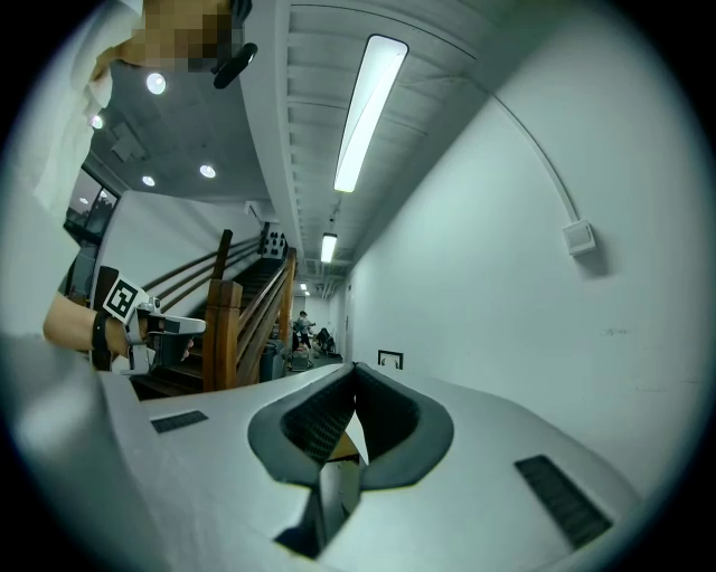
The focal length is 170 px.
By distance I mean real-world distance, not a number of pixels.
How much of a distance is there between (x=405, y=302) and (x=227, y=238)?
3.538 metres

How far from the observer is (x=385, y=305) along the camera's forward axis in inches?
69.24

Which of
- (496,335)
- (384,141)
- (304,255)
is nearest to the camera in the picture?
(496,335)

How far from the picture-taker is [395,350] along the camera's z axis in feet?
4.613

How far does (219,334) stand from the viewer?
2.569 feet

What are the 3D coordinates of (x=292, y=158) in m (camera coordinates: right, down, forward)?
(-0.646, -1.236, 1.386)

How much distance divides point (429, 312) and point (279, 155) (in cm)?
168.4

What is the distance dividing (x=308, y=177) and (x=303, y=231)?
1.340m

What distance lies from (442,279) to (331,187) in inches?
64.66

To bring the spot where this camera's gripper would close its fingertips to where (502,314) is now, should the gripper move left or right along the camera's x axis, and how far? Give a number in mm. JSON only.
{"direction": "right", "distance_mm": 575}

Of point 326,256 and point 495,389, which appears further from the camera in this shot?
point 326,256

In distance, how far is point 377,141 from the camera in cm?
121.6

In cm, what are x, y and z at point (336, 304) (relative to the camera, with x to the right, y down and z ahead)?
(-59.7, 59.6, 458.4)

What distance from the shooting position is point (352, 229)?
278.0cm

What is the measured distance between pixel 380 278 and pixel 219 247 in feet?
10.240

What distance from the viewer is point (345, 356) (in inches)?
148.38

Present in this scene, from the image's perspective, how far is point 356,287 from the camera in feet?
10.645

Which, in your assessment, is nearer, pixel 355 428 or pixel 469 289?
pixel 355 428

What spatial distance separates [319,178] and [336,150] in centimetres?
42.1

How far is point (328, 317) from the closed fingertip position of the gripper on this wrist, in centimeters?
474.2

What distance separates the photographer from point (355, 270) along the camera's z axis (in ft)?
11.295

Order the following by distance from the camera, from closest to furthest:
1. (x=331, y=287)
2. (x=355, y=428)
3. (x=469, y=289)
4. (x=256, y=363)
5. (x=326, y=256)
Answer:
(x=355, y=428) < (x=469, y=289) < (x=256, y=363) < (x=326, y=256) < (x=331, y=287)

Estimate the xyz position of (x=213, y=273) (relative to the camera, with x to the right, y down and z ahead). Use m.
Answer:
(-2.679, -0.178, 2.563)

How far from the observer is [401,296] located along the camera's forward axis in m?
1.426

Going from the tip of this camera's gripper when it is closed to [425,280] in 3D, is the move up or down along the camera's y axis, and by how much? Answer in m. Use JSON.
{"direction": "up", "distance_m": 0.065}

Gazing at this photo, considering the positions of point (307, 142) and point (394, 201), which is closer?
point (307, 142)

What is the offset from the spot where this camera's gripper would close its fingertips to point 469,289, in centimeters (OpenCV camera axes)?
(54.1, -1.9, 61.8)
